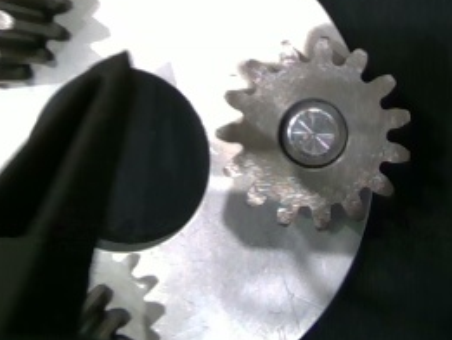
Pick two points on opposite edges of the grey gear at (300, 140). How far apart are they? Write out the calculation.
Real size ~ 4.1 cm
Edges: (229, 163), (399, 109)
Apparent size = sqrt((399 - 229)**2 + (163 - 109)**2) = 178 px
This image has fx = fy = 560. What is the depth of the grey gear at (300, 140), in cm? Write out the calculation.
Depth = focal length * real size / apparent size = 560 * 4.1 / 178 = 12.9 cm
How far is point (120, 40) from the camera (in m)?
0.155
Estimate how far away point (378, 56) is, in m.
0.157
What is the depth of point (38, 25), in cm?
14.6
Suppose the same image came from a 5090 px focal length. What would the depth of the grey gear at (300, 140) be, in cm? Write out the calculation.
Depth = focal length * real size / apparent size = 5090 * 4.1 / 178 = 117.2 cm
